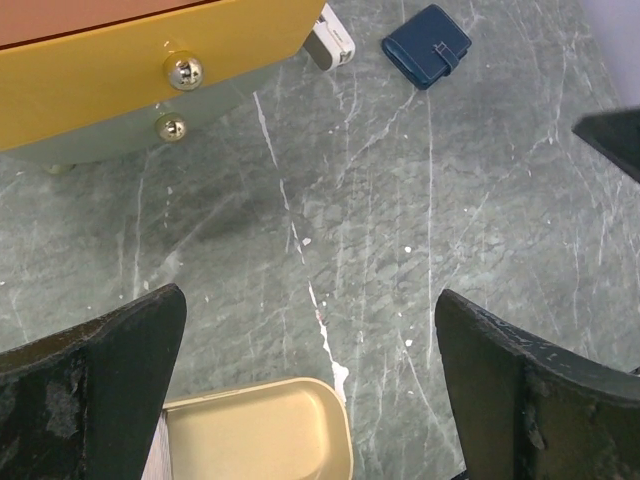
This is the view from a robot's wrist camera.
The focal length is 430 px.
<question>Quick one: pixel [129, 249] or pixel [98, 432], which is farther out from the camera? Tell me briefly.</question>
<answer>Pixel [129, 249] sits farther back.</answer>
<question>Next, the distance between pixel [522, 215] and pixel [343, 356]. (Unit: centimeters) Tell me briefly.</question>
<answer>~29.8 cm</answer>
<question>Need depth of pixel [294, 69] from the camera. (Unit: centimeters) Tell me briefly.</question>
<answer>44.9 cm.</answer>
